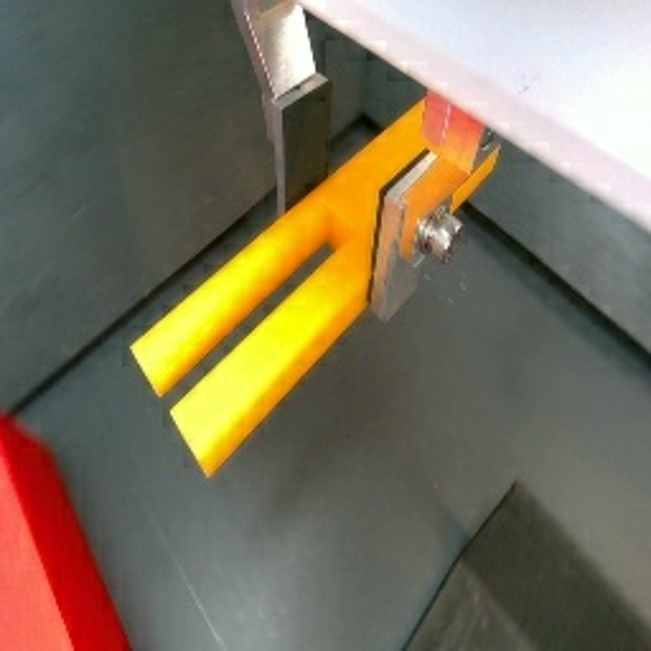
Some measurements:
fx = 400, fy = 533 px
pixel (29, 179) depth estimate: 21.4 cm.
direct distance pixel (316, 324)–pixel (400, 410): 11.2 cm.
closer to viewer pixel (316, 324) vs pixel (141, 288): Pixel (316, 324).
